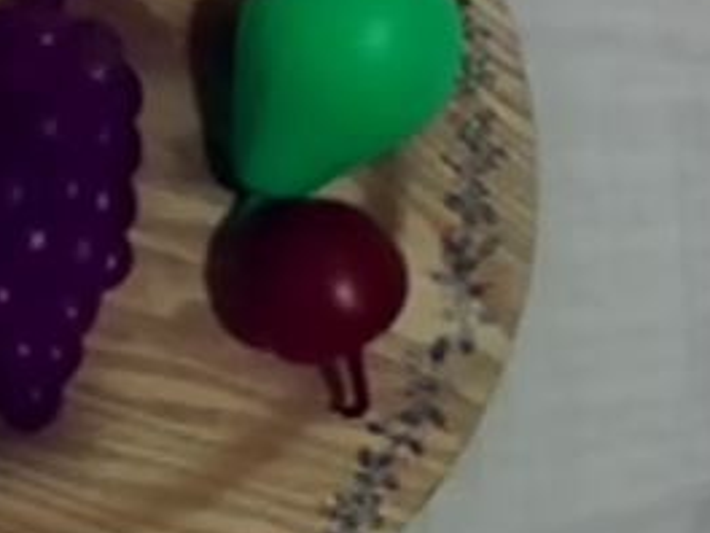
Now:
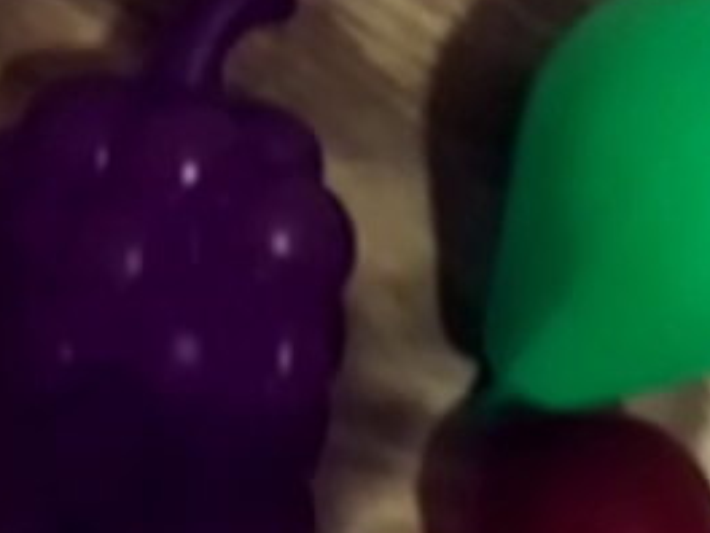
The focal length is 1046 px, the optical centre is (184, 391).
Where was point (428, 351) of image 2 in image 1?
[203, 186]
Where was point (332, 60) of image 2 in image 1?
[129, 12]
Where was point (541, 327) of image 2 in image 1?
[258, 136]
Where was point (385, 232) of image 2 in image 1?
[166, 112]
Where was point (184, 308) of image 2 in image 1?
[49, 109]
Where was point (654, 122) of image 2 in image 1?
[300, 2]
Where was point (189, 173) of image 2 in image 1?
[49, 42]
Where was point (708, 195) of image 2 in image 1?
[333, 34]
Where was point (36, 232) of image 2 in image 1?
out of view
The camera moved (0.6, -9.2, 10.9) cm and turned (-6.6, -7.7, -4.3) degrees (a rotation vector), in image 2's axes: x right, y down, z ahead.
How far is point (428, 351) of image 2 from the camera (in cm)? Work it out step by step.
Same point in image 1: (203, 186)
Lens distortion: small
With the camera's turn undone = (203, 186) rotated by (6.6, 7.7, 4.3) degrees = (368, 61)
Shift in y = 61 - 351 = -290 px
Pixels from centre = 61 - 391 = -330 px
Depth = (focal length * move down - pixels from centre * move ahead) / shift = (1046 * (-9.2) - (-330) * 10.9) / (-290) = (-9623.2 - (-3597)) / (-290) = -6026.2 / (-290) = 20.8 cm
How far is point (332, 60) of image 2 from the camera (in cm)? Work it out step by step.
Same point in image 1: (129, 12)
Lens distortion: too large to triangulate
Depth ~ 18.6 cm
